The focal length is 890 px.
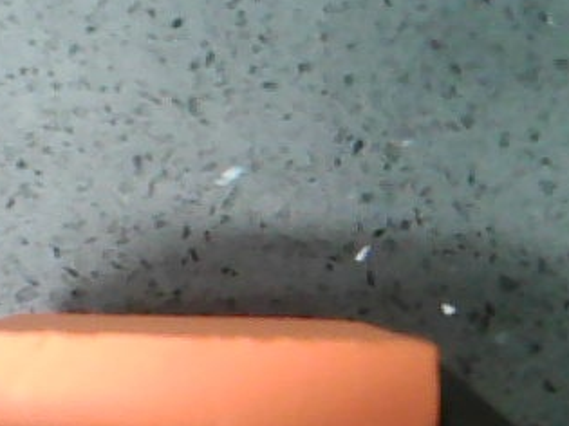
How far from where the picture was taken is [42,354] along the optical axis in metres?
0.098

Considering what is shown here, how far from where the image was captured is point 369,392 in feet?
0.327

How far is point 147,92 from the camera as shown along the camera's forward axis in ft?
0.562

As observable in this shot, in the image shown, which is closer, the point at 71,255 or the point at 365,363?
the point at 365,363

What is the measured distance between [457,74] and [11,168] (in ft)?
0.286

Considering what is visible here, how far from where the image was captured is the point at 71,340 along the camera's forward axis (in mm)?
99

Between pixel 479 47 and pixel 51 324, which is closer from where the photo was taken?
pixel 51 324

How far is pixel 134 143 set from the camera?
170mm

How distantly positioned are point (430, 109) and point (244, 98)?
0.115 ft

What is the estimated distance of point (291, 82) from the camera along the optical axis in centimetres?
17.2

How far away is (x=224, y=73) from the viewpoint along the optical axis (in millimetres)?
172

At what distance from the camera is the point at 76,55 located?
172 millimetres

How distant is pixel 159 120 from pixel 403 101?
0.152ft

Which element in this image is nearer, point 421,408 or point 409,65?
point 421,408

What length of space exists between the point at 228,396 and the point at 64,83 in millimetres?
93

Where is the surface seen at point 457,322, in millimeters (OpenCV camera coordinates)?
(31, 19, 166)

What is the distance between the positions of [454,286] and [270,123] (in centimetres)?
4.5

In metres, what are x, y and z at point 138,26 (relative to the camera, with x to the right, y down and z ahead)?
(-0.029, -0.037, 0.173)

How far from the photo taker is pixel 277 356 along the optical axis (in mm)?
100

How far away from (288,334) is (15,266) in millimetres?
81

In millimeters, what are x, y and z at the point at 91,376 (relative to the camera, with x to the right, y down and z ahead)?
(-22, 19, 101)
